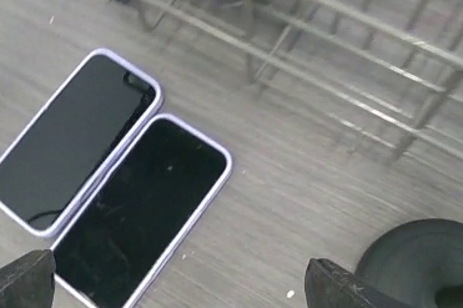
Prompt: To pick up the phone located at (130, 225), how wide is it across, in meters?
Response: 0.073m.

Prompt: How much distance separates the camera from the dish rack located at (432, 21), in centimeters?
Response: 37.5cm.

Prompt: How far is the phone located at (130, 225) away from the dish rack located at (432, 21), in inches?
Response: 11.0in.

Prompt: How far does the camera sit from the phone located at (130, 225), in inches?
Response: 14.0in.

